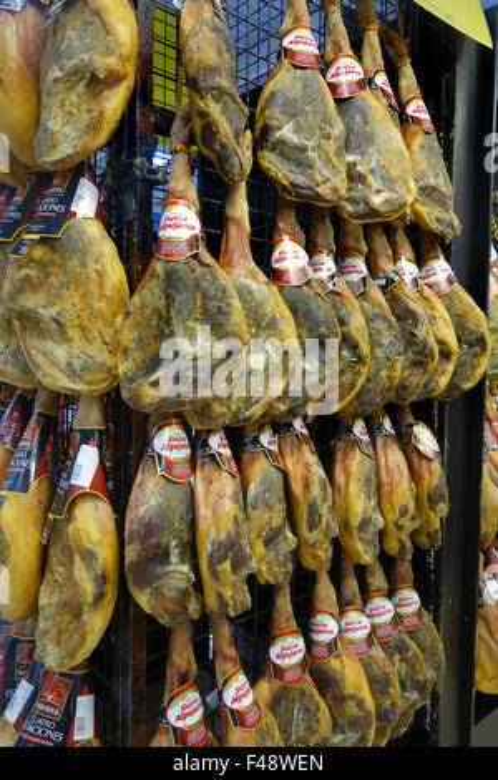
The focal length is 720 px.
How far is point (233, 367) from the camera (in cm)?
171.3
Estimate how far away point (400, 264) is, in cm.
230.3
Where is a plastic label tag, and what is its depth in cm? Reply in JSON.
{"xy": [239, 701], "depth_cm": 184.3}
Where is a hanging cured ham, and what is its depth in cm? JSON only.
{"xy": [178, 309], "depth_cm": 168.6}
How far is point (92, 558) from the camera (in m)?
1.730
